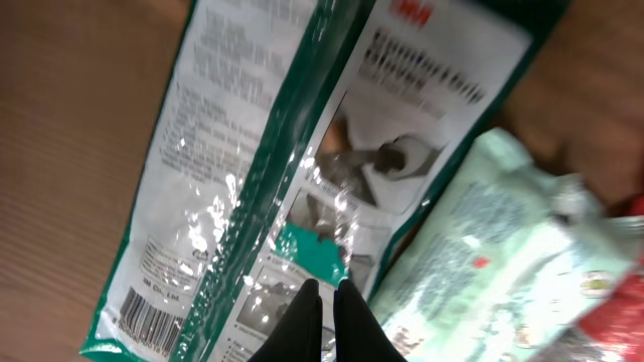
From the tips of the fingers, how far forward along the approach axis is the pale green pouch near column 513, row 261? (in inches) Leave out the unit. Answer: 1.5
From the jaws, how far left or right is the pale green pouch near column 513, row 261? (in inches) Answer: right 3.2
